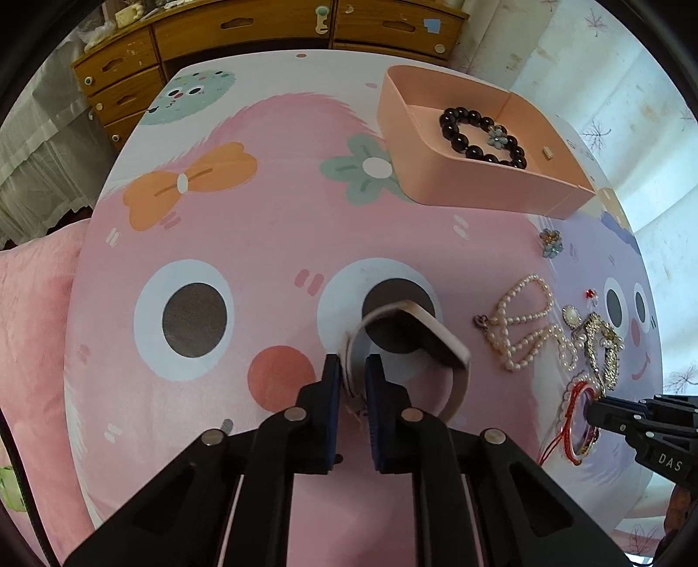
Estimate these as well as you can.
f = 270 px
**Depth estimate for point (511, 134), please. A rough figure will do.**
22 cm

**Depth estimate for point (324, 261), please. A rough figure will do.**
15 cm

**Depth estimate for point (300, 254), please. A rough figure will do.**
15 cm

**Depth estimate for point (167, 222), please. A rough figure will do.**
14 cm

